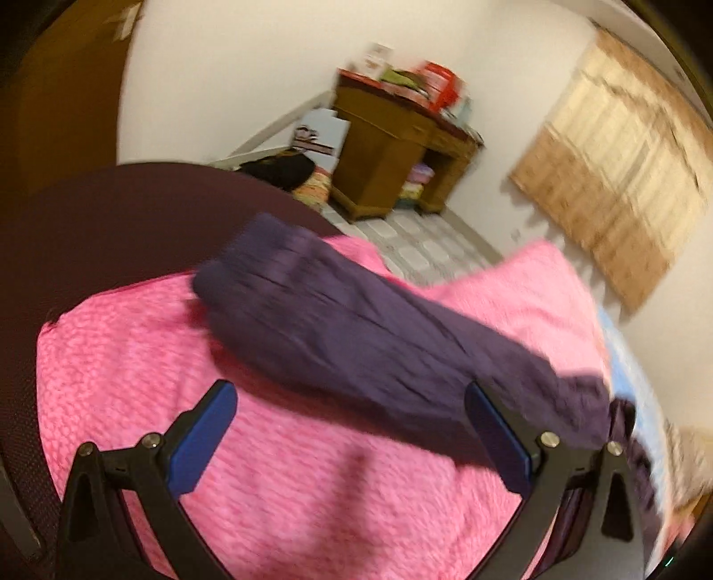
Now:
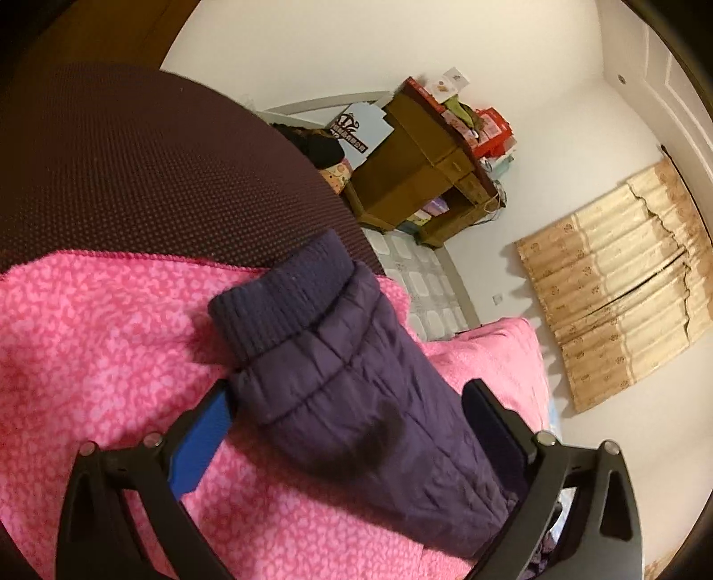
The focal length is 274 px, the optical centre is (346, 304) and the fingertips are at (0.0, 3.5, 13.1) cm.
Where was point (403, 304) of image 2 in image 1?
[361, 249]
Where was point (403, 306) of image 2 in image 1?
[362, 251]
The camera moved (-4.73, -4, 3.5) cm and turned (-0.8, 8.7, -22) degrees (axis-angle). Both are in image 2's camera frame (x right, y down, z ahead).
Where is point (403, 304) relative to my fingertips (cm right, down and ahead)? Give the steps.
In image 1: (361, 249)
Lens distortion: small
Corrected for the turn = (361, 249) rotated by (0.8, -8.7, 22) degrees = (341, 247)
Parallax in x = 341 − 403 = -62 px
Pixels from centre = 341 − 346 = -5 px
Depth = (focal length × move right − pixels from centre × move ahead) / parallax = (274 × (-4.73) − (-5) × 3.5) / (-62) = (-1296.02 − (-17.5)) / (-62) = -1278.52 / (-62) = 20.6 cm
Right of the camera = (x − centre x) × depth / focal length = (403 − 346) × 20.6 / 274 = 4.3 cm
Down from the camera = (y − centre y) × depth / focal length = (304 − 304) × 20.6 / 274 = 0.0 cm
From the fingertips = (right, down, depth) − fingertips = (4.3, 0.0, 20.6) − (0.0, 3.5, 13.1) = (4.3, -3.5, 7.5) cm
Between the fingers? no
